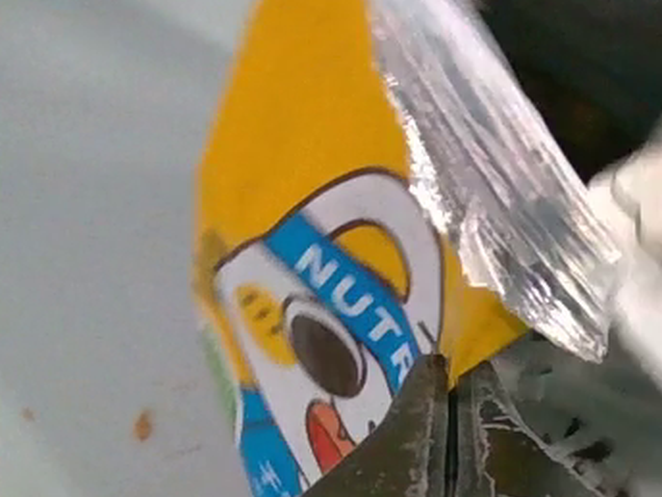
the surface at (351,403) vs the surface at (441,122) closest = surface at (441,122)
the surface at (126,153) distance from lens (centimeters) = 43
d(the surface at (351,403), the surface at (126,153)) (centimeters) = 29
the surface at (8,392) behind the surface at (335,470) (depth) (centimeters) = 27
